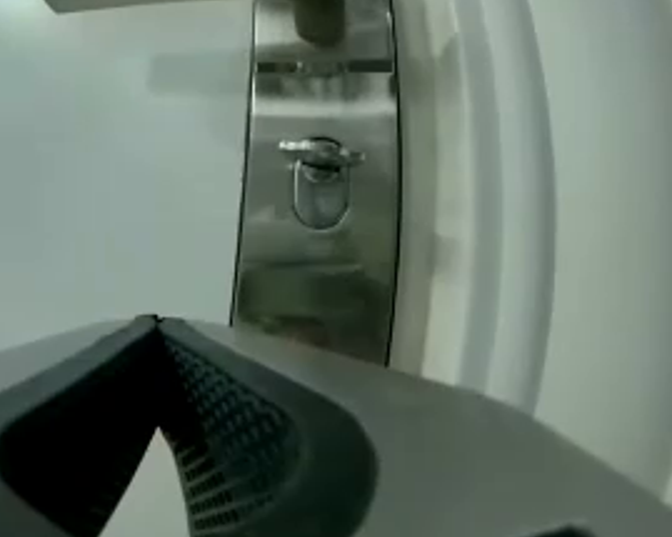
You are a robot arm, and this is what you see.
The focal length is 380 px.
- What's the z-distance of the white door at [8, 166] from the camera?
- That's 16.7 centimeters.
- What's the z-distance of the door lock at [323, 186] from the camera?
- That's 17.0 centimeters.
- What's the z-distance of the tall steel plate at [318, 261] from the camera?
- That's 17.4 centimeters.
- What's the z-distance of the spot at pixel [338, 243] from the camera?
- That's 17.3 centimeters.
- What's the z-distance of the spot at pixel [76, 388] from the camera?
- That's 6.8 centimeters.
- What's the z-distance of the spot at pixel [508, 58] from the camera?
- That's 14.7 centimeters.
